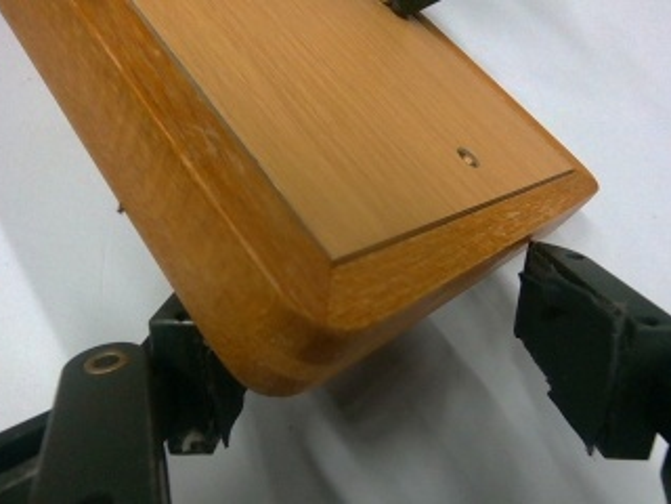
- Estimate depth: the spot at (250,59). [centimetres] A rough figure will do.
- 7 centimetres
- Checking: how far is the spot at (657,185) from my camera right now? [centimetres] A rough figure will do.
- 16 centimetres
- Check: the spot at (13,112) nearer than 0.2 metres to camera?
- Yes
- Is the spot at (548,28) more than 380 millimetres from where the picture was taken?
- No
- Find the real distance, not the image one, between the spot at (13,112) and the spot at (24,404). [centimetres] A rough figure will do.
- 8 centimetres
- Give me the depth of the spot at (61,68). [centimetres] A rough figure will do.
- 7 centimetres
